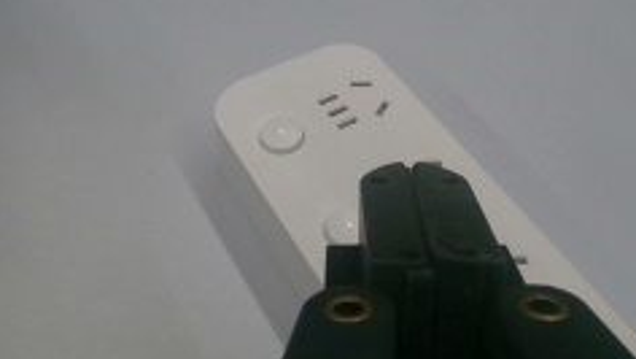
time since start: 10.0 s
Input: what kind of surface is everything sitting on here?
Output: it's a plain, pale grey surface.
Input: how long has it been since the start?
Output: 10.0 seconds
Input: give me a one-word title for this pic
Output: reaching
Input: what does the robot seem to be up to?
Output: it seems to be reaching its gripper over a white power strip, maybe to press a button or grab it.
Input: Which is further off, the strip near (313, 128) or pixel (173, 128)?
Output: pixel (173, 128)
